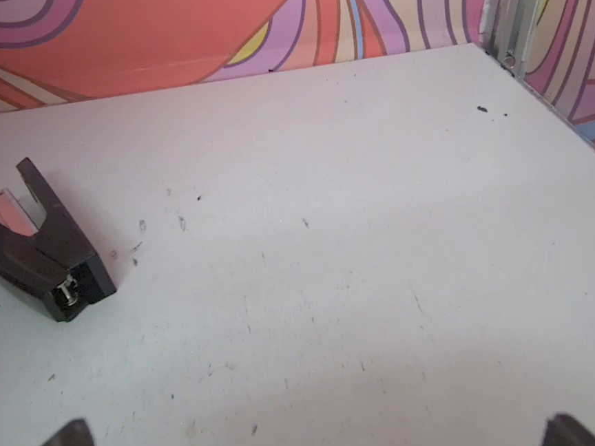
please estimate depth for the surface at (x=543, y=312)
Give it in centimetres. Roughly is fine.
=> Around 23 centimetres.
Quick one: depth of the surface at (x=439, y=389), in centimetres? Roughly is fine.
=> Around 20 centimetres.
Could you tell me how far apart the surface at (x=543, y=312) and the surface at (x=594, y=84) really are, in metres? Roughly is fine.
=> Around 0.22 metres.
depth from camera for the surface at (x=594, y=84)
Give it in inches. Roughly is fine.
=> Around 14 inches.
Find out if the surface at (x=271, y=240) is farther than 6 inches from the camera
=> Yes.
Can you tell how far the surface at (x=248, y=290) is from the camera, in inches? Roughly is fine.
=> Around 10 inches.
